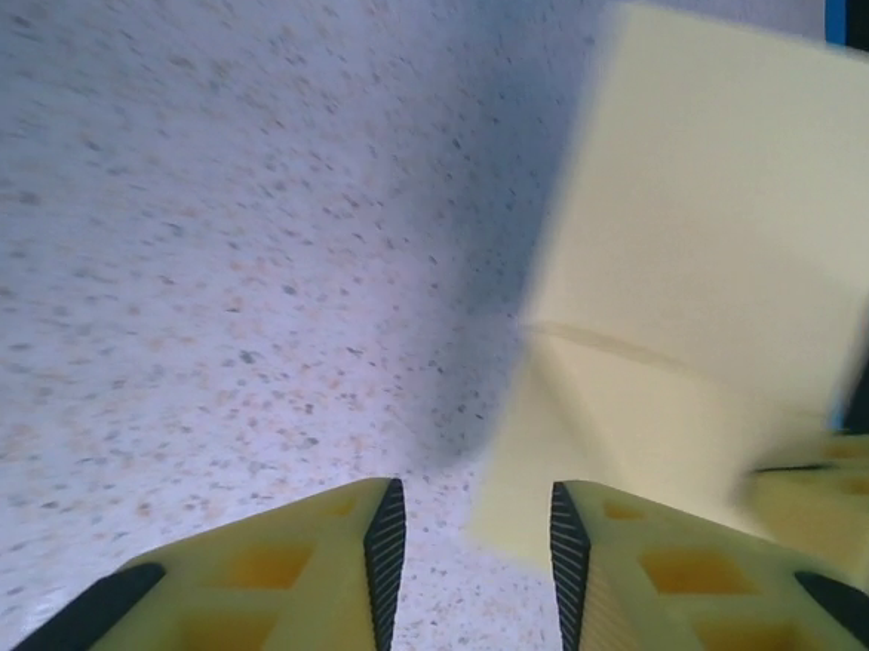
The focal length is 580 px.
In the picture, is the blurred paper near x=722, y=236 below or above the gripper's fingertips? Above
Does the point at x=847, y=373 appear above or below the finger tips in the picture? Above
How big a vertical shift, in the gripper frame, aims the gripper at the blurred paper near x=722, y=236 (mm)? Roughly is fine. 10 mm up
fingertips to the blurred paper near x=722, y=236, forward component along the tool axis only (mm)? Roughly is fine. Approximately 94 mm
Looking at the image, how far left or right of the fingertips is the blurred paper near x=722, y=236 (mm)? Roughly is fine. 72 mm right
